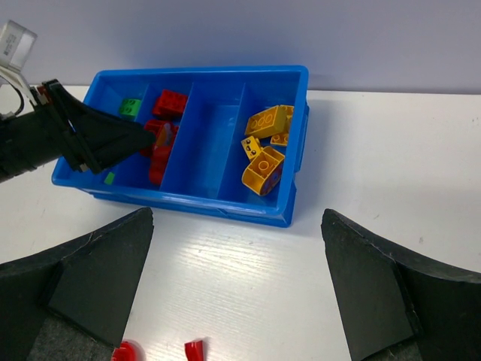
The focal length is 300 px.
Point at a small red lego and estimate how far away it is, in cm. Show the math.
Location: (170, 103)
Opposite edges: (166, 116), (174, 91)
Span in the image = √((174 − 166)² + (116 − 91)²) = 26 px
Actual span ≈ 4.0 cm
Distance from the camera = focal length × actual span ÷ span in the image = 300 × 4.0 ÷ 26 = 46.2 cm
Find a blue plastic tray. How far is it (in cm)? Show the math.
Location: (207, 161)
Opposite edges: (170, 208), (192, 69)
Span in the image = √((192 − 170)² + (208 − 69)²) = 141 px
Actual span ≈ 20.3 cm
Distance from the camera = focal length × actual span ÷ span in the image = 300 × 20.3 ÷ 141 = 43.2 cm
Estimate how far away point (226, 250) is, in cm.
40.3
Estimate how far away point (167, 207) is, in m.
0.440
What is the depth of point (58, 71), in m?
0.587
